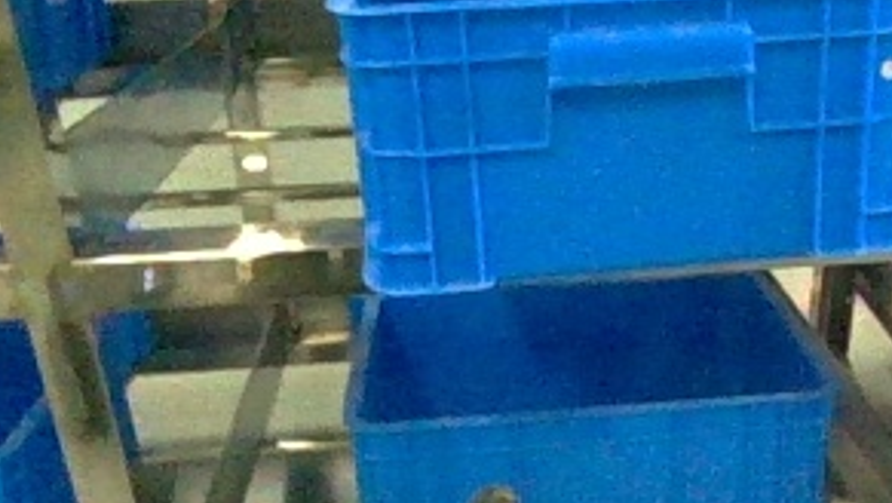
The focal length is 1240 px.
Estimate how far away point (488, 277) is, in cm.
67.8
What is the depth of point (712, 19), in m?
0.64
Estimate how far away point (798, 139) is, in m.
0.68
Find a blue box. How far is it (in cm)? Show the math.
Position in the image: (685, 443)
Edges: (355, 445), (832, 410)
Size in the image = sqrt((832 - 355)^2 + (445 - 410)^2) = 478 px
Physical size: about 40.0 cm
Distance from the camera = focal length * physical size / size in the image = 1240 * 40.0 / 478 = 103.8 cm
